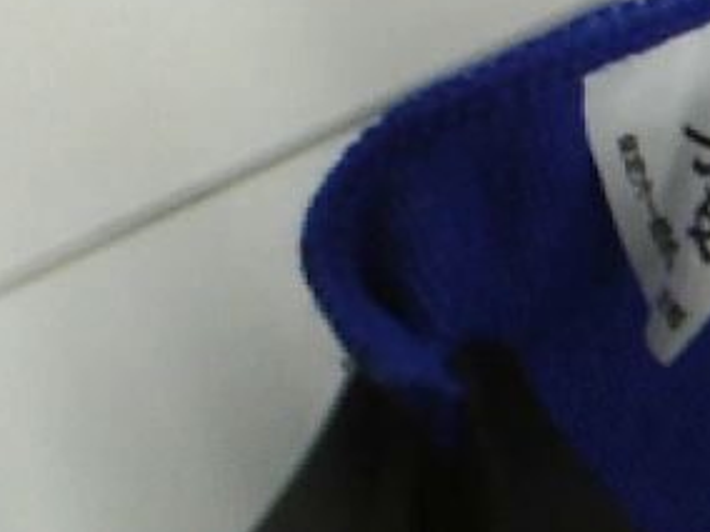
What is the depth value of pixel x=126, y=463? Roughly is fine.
24 centimetres
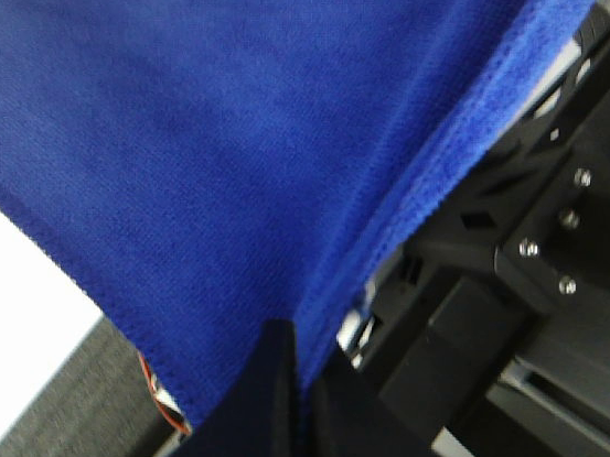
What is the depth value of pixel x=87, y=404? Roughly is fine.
103 centimetres
